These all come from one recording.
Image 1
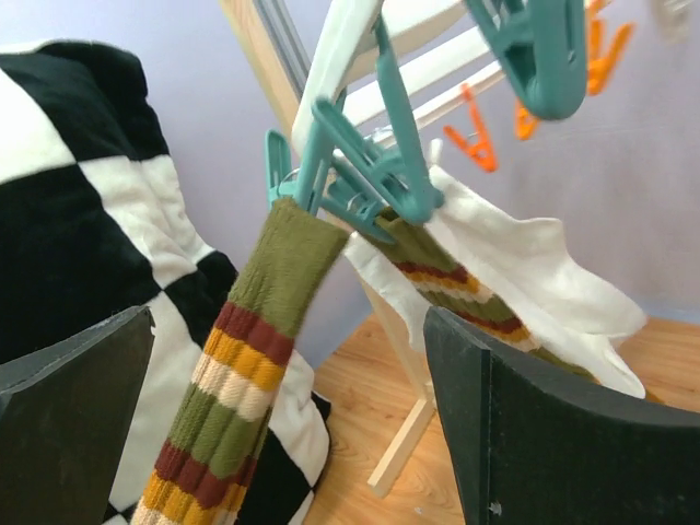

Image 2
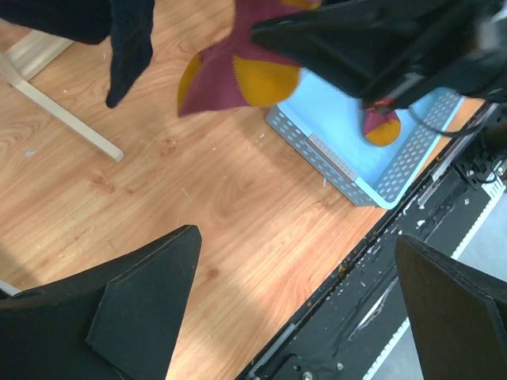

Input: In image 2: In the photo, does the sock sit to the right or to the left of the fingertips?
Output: right
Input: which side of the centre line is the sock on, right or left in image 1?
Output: left
